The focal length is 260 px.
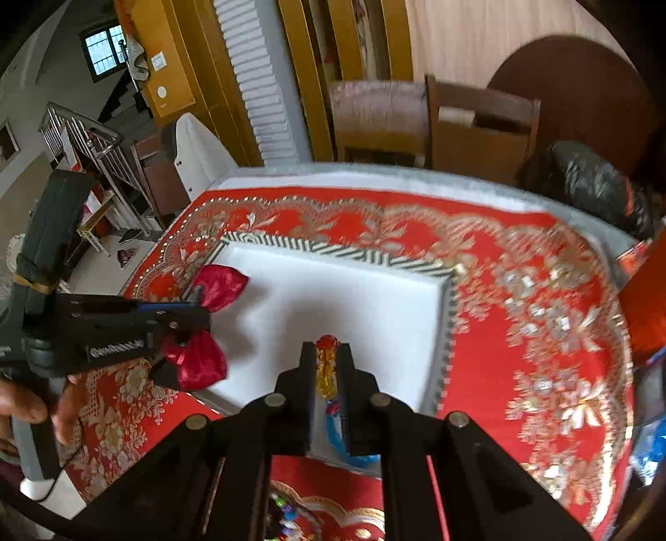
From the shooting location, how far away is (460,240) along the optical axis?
33.2 centimetres

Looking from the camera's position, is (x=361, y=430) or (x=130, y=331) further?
(x=130, y=331)

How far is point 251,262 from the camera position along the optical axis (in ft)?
1.206

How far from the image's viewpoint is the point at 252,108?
88.1cm

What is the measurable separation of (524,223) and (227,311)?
19.71 inches

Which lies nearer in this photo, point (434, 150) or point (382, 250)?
point (382, 250)

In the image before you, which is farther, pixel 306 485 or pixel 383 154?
pixel 383 154

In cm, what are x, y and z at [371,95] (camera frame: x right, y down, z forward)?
(16.8, -64.4, 67.9)

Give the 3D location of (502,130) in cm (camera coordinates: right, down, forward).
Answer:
(63.9, -54.4, 60.7)

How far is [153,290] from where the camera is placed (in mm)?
380

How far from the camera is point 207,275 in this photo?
0.204 m

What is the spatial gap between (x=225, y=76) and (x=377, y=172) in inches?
34.10

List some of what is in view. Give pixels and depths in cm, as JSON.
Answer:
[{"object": "pouch", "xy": [221, 286], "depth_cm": 19.9}]

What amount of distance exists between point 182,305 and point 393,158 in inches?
37.51

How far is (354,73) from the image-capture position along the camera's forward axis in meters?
0.656

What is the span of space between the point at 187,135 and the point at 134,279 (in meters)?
0.615

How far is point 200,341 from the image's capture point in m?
0.191

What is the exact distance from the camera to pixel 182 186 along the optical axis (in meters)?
0.895
